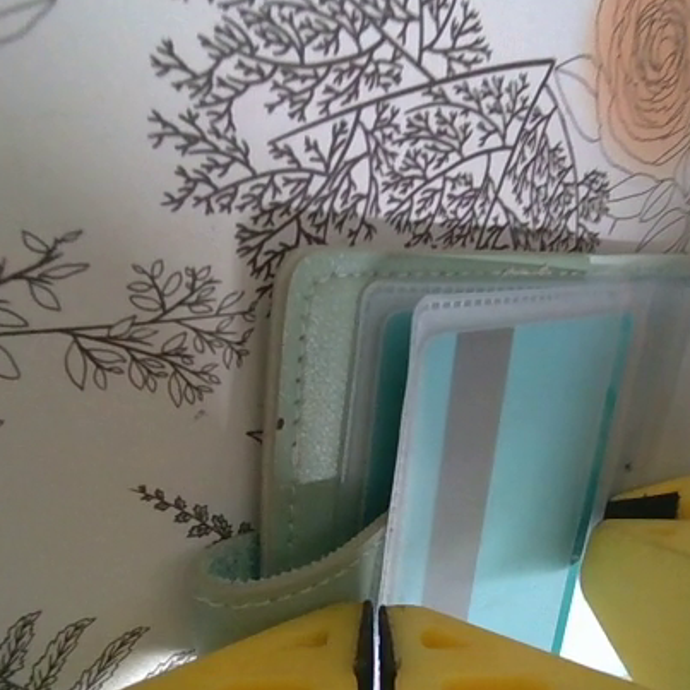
Q1. how far ahead of the gripper tips is the teal card near <531, 458> along its axis
Use cm.
A1. 3.1 centimeters

Q2. Find the left/right offset of the teal card near <531, 458> relative to the tips of the gripper. Use cm.
A2. right: 2.7 centimeters

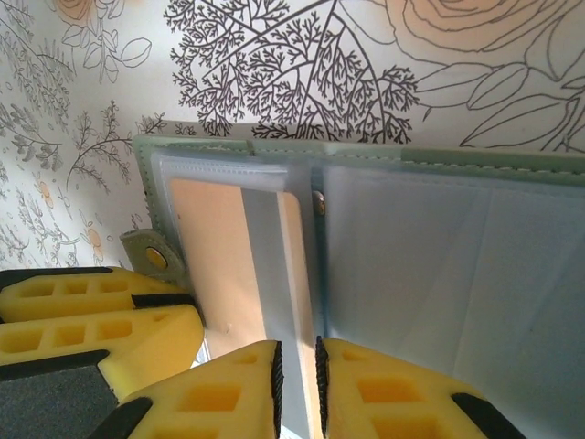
Q3. how far ahead of the gripper tips is the tan credit card near <233, 256> along its axis
Use cm.
A3. 2.2 centimeters

Q4. Find the left/right offset of the tan credit card near <233, 256> relative to the tips of the gripper. Use cm.
A4. left: 1.9 centimeters

